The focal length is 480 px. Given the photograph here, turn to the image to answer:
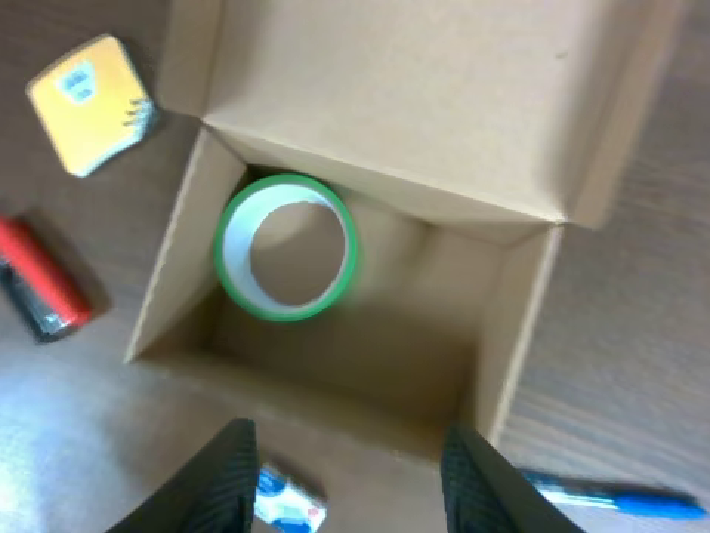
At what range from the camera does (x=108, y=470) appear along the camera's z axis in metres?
0.35

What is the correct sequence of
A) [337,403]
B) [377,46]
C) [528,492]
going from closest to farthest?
[528,492] < [377,46] < [337,403]

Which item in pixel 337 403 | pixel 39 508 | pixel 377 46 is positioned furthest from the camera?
pixel 39 508

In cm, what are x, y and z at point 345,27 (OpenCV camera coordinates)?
(-0.5, -11.7, 23.4)

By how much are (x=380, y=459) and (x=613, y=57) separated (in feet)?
0.90

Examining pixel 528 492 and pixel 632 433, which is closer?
pixel 528 492

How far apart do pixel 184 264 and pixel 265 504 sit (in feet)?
0.57

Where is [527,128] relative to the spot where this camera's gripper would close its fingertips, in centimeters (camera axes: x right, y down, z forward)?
(8.3, -10.0, 13.4)

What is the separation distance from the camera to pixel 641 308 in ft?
1.06

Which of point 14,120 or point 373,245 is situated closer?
point 373,245

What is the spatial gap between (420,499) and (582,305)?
0.565ft

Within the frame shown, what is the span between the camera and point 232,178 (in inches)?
11.79

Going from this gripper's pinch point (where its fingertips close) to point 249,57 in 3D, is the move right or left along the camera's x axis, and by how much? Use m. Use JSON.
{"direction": "left", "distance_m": 0.053}

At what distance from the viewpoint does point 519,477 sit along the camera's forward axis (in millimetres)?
69

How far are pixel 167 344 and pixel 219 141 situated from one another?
12.3 cm

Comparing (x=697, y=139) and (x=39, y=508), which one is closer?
(x=697, y=139)

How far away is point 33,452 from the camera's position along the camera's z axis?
357 millimetres

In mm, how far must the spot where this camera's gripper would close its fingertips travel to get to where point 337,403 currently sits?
217

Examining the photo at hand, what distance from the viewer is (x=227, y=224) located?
0.30 metres

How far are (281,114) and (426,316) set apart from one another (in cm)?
16.8

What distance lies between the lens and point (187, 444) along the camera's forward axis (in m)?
0.35

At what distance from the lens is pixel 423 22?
22.7cm

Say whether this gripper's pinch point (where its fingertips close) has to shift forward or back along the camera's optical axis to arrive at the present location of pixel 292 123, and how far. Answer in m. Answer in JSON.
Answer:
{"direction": "forward", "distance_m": 0.152}

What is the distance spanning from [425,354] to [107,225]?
10.08 inches

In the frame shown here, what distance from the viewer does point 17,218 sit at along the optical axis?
370mm

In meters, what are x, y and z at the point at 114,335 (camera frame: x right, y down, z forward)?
(-0.180, 0.051, 0.357)

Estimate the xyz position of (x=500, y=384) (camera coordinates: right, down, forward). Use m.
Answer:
(0.072, 0.058, 0.239)
